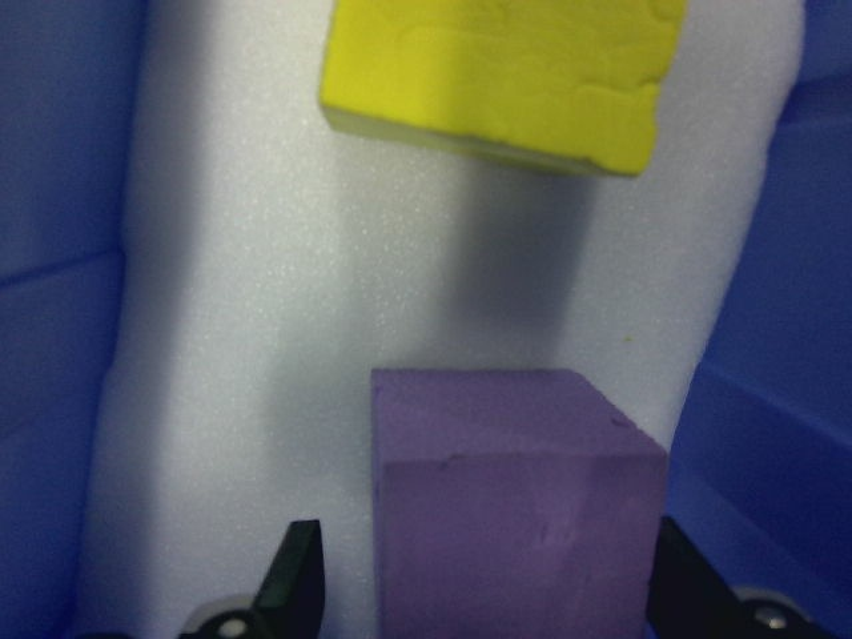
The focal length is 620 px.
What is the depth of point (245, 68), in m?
0.157
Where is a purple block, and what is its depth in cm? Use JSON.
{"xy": [519, 506], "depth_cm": 12.6}
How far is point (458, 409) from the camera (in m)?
0.150
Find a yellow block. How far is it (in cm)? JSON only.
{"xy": [501, 75], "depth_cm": 10.7}
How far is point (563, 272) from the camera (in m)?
0.179
